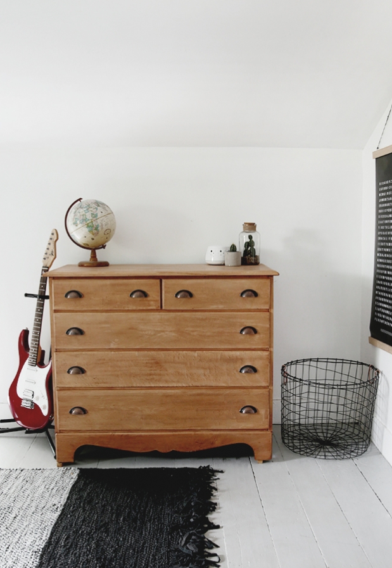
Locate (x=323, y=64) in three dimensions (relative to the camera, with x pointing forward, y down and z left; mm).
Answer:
(2356, -1038, -606)

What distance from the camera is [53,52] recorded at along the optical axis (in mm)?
2255

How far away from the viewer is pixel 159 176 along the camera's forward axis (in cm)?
291

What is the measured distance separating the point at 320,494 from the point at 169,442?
0.76 metres

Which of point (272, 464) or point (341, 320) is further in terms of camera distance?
point (341, 320)

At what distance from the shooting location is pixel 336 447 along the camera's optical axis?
2.70m

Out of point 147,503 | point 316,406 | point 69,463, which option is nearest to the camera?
point 147,503

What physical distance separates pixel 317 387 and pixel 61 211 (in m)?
1.85

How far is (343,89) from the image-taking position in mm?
2510

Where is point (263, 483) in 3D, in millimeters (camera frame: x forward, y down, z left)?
(2341, 934, -315)

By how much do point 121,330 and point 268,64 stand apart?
4.77 ft

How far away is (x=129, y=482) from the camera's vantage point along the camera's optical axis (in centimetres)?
233

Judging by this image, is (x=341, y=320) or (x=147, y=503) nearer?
(x=147, y=503)

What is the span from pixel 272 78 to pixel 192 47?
0.44 m

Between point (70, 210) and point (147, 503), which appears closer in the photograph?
point (147, 503)

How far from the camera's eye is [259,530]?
198 centimetres

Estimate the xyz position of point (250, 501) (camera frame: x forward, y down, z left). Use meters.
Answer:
(2.18, 0.95, -0.24)

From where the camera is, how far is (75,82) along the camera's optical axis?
2444mm

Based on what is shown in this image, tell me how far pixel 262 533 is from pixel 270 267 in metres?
1.48

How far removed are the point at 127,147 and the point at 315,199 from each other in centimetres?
114

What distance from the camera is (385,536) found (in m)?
1.92

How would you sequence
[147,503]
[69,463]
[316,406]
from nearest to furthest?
[147,503] < [69,463] < [316,406]

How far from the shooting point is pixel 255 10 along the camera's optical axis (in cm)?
204
